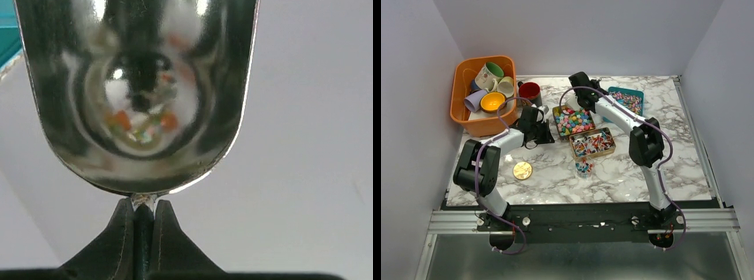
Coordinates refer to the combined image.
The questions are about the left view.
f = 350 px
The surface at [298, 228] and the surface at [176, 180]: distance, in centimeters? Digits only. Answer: 30
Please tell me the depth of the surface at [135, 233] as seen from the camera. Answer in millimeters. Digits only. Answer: 102
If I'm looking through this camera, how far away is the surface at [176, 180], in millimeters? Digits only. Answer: 109
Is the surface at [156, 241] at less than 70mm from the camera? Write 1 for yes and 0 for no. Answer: 0
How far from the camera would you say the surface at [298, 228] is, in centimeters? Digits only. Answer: 38
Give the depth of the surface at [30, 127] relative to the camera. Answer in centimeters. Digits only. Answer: 53
